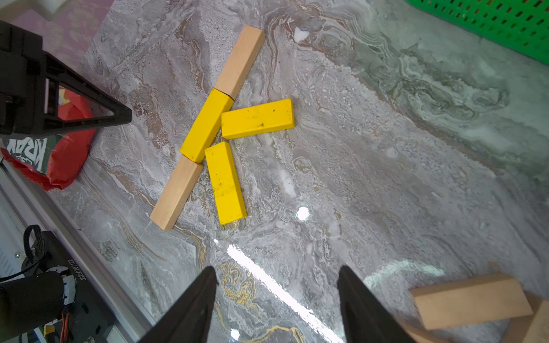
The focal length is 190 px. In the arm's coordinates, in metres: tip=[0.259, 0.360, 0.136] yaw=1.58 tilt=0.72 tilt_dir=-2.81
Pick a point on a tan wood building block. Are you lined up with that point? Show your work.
Tan wood building block: at (485, 298)
Going straight down, the gripper lands at: (305, 242)
Offset right in the image ≈ 0.144 m
Offset up in the image ≈ -0.031 m
Image right, in the arm's axes = (cos(yaw), sin(yaw)) = (cos(1.58), sin(1.58)) = (-0.009, 1.000)
Image up, in the arm's axes = (-sin(yaw), cos(yaw)) = (-1.000, -0.009)
Move = offset right × image right + offset up × image up = 0.144 × (-0.009, 1.000) + (-0.031) × (-1.000, -0.009) = (0.030, 0.144) m
Target = tip + move = (0.259, 0.360) + (0.030, 0.144) = (0.289, 0.504) m
Distance to move = √(0.030² + 0.144²) = 0.147 m
Lined up (within 0.02 m)? 0.147 ≥ 0.02, so no
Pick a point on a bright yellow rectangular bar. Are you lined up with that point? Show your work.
Bright yellow rectangular bar: at (269, 117)
Going straight down, the gripper lands at: (305, 242)
Offset right in the image ≈ -0.035 m
Offset up in the image ≈ 0.131 m
Image right, in the arm's axes = (cos(yaw), sin(yaw)) = (cos(1.58), sin(1.58)) = (-0.009, 1.000)
Image up, in the arm's axes = (-sin(yaw), cos(yaw)) = (-1.000, -0.009)
Move = offset right × image right + offset up × image up = -0.035 × (-0.009, 1.000) + 0.131 × (-1.000, -0.009) = (-0.131, -0.036) m
Target = tip + move = (0.259, 0.360) + (-0.131, -0.036) = (0.128, 0.324) m
Distance to move = √((-0.131)² + (-0.036)²) = 0.136 m
Lined up (within 0.02 m)? 0.136 ≥ 0.02, so no
